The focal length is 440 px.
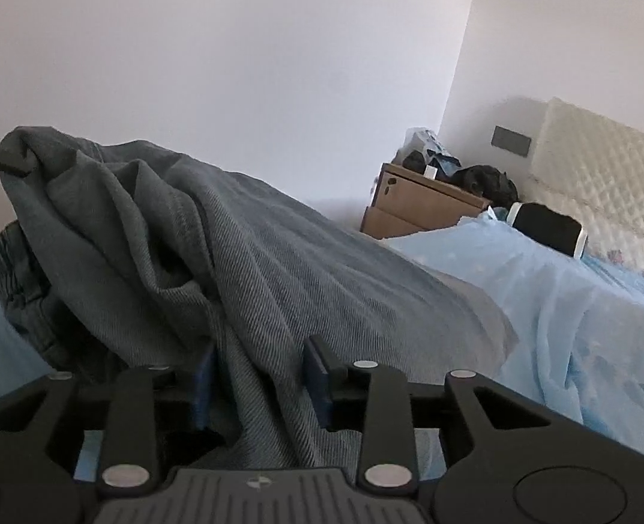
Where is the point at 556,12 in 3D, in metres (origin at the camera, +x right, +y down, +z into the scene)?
(1.027, -1.005, 1.495)

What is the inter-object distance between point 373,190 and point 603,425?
1354mm

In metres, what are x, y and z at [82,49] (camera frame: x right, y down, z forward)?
(-0.400, -0.364, 0.630)

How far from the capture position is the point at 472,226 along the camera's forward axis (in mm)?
1123

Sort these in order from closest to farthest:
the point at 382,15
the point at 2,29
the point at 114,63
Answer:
1. the point at 2,29
2. the point at 114,63
3. the point at 382,15

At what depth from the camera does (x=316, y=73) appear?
1128 millimetres

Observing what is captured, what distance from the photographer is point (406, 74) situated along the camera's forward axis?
4.902 feet

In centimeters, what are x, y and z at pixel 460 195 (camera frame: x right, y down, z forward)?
(46.8, -21.5, 145.2)

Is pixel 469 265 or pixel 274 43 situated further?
pixel 274 43

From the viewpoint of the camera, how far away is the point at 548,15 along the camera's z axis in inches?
59.71

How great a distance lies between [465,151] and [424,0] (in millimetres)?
678

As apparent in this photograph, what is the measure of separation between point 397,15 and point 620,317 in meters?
1.116

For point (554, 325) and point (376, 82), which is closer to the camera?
point (554, 325)

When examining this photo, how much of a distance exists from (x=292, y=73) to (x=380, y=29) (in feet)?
1.353

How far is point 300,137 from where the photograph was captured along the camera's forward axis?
47.03 inches

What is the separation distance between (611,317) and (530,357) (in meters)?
0.400

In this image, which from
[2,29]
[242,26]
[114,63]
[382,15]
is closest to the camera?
[2,29]

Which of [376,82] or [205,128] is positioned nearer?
[205,128]

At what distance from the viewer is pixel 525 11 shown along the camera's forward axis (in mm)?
1574

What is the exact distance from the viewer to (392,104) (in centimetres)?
149.1

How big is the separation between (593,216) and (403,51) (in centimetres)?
91.4

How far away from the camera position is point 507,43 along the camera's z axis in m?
1.652

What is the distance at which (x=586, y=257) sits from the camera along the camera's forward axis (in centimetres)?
132.2
